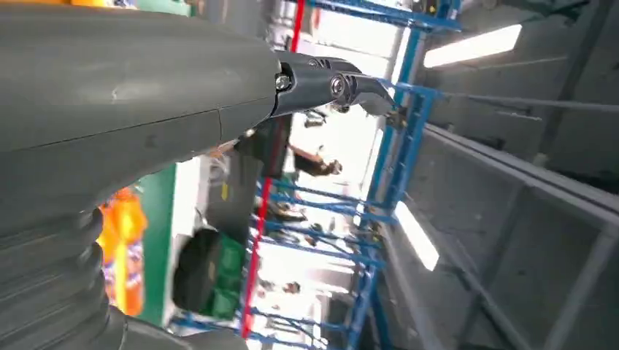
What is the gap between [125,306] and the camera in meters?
0.601

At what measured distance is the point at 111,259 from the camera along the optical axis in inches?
20.99

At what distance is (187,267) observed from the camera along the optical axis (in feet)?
3.348
